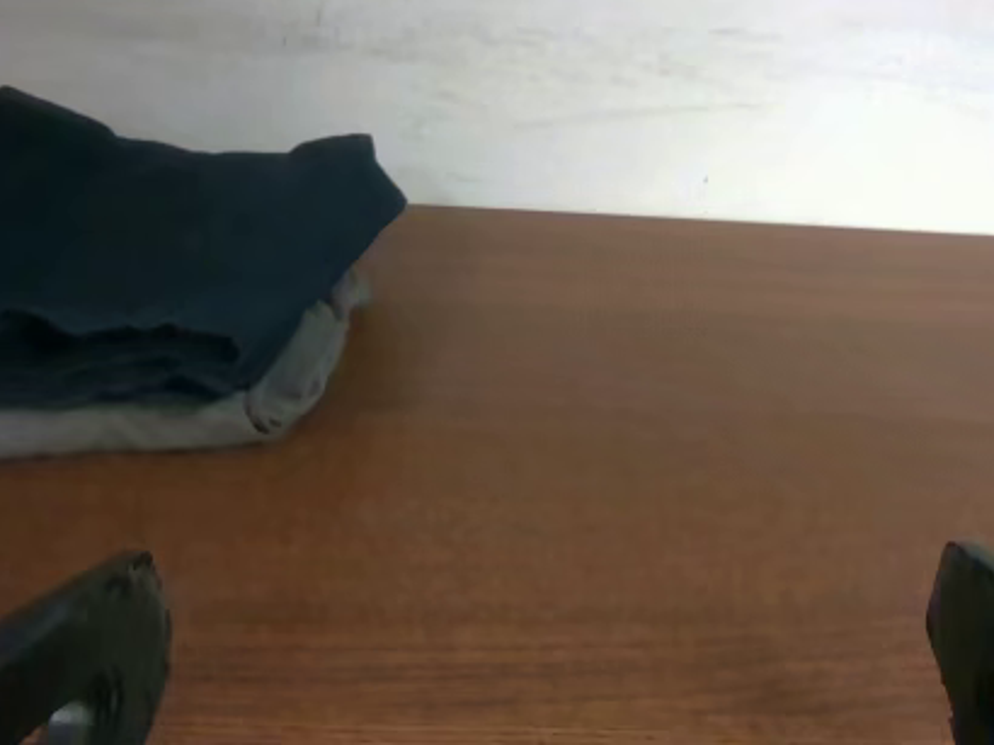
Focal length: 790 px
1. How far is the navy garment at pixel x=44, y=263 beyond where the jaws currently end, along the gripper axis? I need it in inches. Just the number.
10.6
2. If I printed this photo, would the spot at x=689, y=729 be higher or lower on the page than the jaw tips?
Lower.
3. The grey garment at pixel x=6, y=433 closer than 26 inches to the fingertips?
Yes.
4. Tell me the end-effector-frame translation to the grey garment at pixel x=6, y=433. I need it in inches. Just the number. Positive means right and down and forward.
[-9.0, 4.6, 7.8]
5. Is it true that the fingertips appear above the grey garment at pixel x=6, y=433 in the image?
No.
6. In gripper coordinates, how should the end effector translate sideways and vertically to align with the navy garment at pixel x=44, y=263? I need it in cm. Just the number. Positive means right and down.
[-24.0, 7.0]
